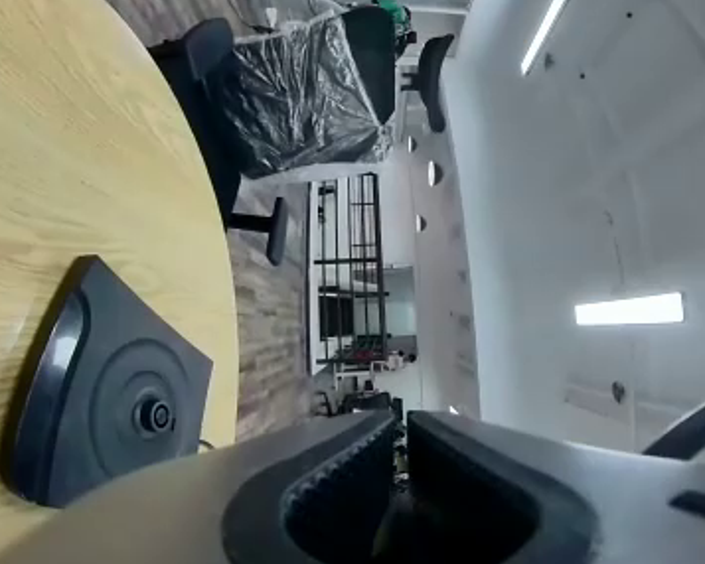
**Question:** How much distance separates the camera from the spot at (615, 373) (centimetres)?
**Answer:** 260.8 centimetres from the camera.

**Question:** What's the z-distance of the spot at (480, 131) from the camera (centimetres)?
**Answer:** It's about 404.7 centimetres away.

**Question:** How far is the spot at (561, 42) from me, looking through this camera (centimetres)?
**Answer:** That's 295.3 centimetres.

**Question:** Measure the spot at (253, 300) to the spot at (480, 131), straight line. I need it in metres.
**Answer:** Around 4.112 metres.

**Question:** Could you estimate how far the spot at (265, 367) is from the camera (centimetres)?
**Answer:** The spot at (265, 367) sits about 241.4 centimetres away.

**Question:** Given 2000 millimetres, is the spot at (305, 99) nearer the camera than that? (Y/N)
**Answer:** Y

